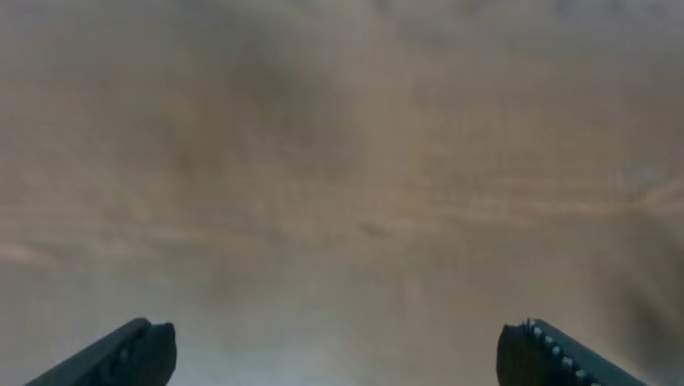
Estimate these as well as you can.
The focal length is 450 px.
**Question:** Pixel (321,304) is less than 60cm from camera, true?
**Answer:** Yep

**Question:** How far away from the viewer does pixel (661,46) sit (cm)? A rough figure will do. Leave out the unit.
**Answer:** 58

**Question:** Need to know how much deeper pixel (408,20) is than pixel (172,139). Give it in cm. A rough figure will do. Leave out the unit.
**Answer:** 10

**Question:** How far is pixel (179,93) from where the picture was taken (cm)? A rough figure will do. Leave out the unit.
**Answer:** 39

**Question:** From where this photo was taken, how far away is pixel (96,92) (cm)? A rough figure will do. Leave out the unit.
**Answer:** 38

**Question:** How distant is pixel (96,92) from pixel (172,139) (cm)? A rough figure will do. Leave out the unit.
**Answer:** 7

